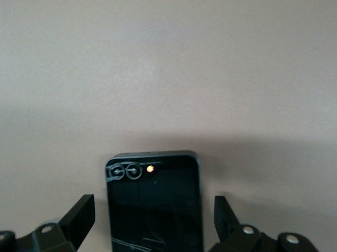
Query: Checking: how far is the small squarish black phone @ (154,202) from my camera right now?
Options: 82 mm | 153 mm | 285 mm | 44 mm
Result: 153 mm
Query: Camera distance of the spot at pixel (111,168)?
Options: 331 mm | 708 mm | 155 mm | 1514 mm
Result: 155 mm
Query: Are the camera and the spot at pixel (256,17) separated by more than 63 mm?
Options: Yes | No
Result: Yes
Query: depth from camera for the spot at pixel (134,233)
Options: 276 mm | 155 mm
Result: 155 mm
Query: 200 mm — is the spot at pixel (164,231) closer than that to the camera?
Options: Yes | No
Result: Yes
Query: What's the camera depth reading for the spot at pixel (250,112)?
Options: 158 mm | 237 mm
Result: 158 mm
Query: Straight-line distance, the small squarish black phone @ (154,202) to the spot at pixel (116,119)?
Options: 73 mm | 50 mm
Result: 73 mm
